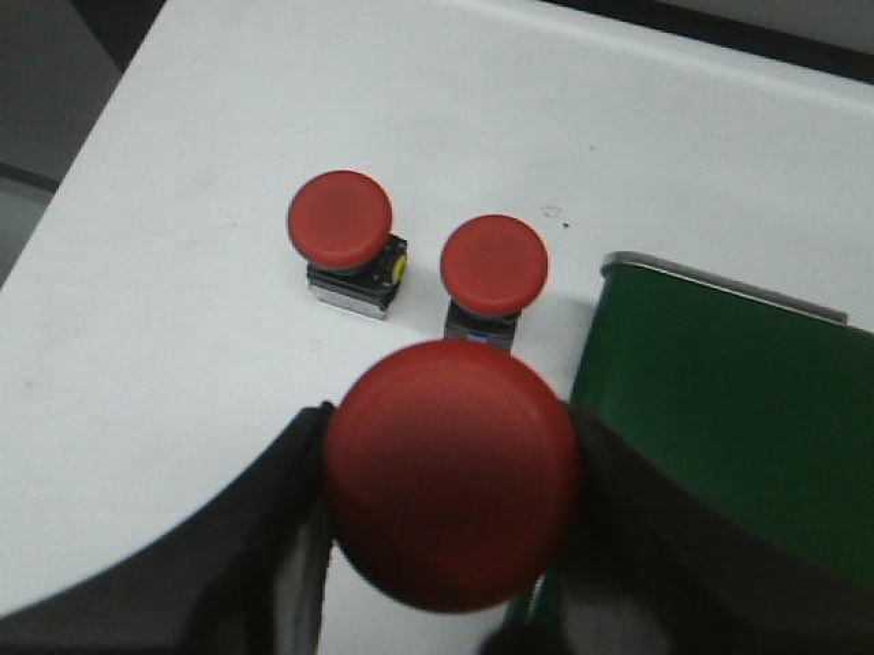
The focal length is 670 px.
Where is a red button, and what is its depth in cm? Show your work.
Pixel: (342, 210)
Edge pixels: (288, 220), (391, 220)
Size in pixels = 391 - 288 = 103 px
Real size ≈ 3.7 cm
Distance = focal length * real size / size in pixels = 670 * 3.7 / 103 = 24.1 cm
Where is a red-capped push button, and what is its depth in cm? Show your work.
Pixel: (493, 262)
Edge pixels: (441, 265), (546, 265)
Size in pixels = 546 - 441 = 105 px
Real size ≈ 3.7 cm
Distance = focal length * real size / size in pixels = 670 * 3.7 / 105 = 23.6 cm
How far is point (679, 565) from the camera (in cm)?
7.1
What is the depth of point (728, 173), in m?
0.33
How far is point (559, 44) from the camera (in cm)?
35.1
